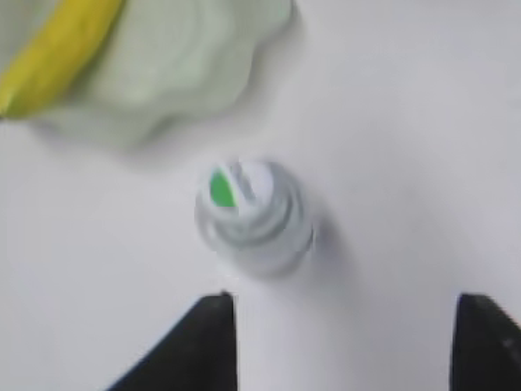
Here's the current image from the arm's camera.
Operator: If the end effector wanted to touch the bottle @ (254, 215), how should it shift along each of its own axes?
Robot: Go 3.4 cm left, 5.2 cm down and 15.6 cm forward.
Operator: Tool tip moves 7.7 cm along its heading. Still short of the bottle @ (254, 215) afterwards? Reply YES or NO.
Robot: YES.
